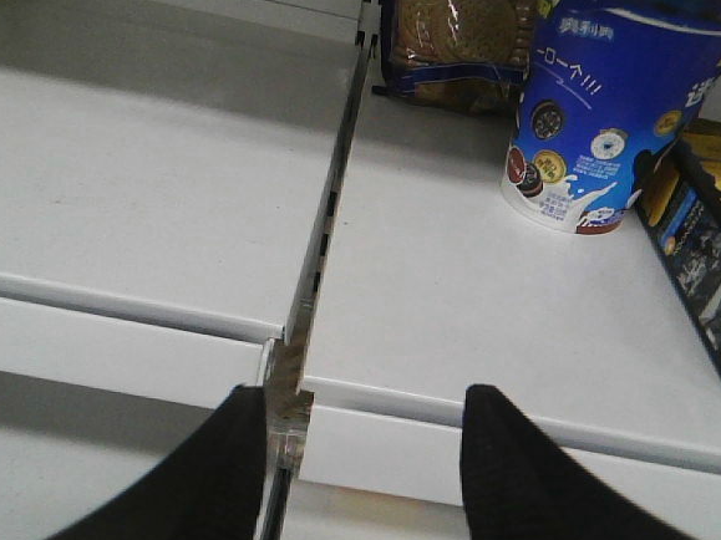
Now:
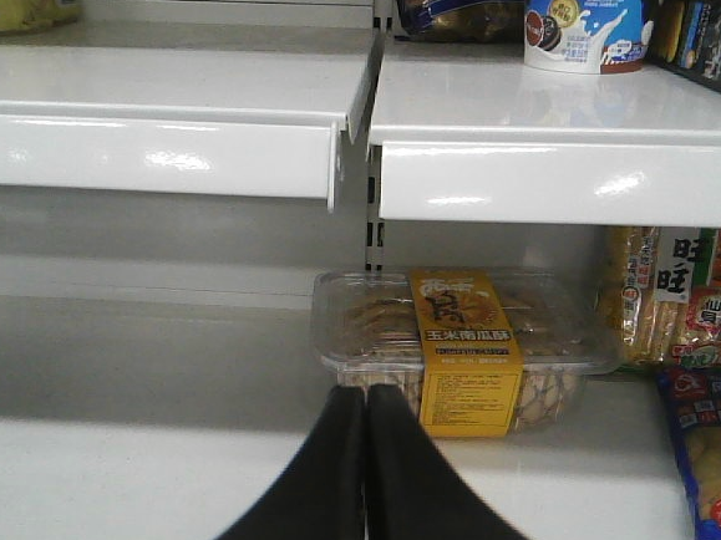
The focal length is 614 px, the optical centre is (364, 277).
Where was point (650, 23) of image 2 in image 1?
[639, 191]
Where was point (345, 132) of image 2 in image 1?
[280, 340]
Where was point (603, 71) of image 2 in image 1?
[579, 231]
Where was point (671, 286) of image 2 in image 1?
hidden
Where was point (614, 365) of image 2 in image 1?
hidden
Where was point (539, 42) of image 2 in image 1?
[519, 184]
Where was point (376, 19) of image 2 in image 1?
[360, 33]
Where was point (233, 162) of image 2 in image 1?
[149, 365]
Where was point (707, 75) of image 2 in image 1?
[681, 282]
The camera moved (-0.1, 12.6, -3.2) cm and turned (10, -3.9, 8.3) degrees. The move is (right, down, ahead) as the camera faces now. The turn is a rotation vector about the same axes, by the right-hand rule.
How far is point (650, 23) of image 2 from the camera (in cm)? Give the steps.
Same point in image 1: (639, 191)
Lens distortion: small
Without the rotation = (639, 191) rotated by (-10, 3.9, -8.3) degrees = (678, 255)
Shift in y = 255 - 23 = 232 px
Pixels from centre = 255 - 277 = -22 px
Depth = (focal length × move down - pixels from centre × move ahead) / shift = (614 × 12.6 - (-22) × (-3.2)) / 232 = (7736.4 - 70.4) / 232 = 7666 / 232 = 33.0 cm
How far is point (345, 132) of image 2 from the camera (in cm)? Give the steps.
Same point in image 1: (280, 340)
Lens distortion: small
Without the rotation = (280, 340) rotated by (-10, 3.9, -8.3) degrees = (338, 459)
Shift in y = 459 - 132 = 327 px
Pixels from centre = 459 - 277 = 182 px
Depth = (focal length × move down - pixels from centre × move ahead) / shift = (614 × 12.6 - 182 × (-3.2)) / 327 = (7736.4 - (-582.4)) / 327 = 8318.8 / 327 = 25.4 cm
